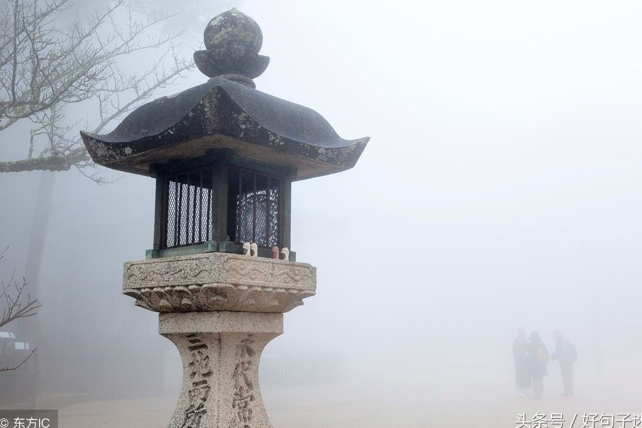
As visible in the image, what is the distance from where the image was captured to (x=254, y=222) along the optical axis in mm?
3600

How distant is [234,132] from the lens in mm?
3178

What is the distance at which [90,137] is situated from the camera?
3.61m

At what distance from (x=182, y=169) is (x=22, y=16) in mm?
4129

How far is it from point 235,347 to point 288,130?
1.26 metres

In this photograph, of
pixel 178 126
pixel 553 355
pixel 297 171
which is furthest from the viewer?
pixel 553 355

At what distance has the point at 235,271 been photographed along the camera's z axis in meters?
3.20

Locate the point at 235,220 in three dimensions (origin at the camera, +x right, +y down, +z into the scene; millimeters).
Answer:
(-508, 39, 3679)

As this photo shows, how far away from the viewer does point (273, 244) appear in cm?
373

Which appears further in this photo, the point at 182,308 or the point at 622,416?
the point at 622,416

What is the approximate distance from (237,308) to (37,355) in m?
9.73

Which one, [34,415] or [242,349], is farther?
[34,415]

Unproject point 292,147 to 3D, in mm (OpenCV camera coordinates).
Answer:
(-159, -368, 3442)

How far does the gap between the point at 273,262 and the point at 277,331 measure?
50 centimetres

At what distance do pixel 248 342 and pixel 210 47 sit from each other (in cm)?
180

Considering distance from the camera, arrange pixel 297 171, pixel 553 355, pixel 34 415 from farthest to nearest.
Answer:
pixel 553 355, pixel 34 415, pixel 297 171

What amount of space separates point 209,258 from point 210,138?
62cm

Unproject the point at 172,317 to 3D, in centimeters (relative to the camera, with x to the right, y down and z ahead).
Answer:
(-85, 59, 353)

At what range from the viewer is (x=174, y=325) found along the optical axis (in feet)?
11.5

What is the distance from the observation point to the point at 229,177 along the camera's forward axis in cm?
362

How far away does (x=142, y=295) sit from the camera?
11.4 feet

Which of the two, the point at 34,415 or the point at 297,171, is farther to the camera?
the point at 34,415

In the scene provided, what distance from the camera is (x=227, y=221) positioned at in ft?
11.4
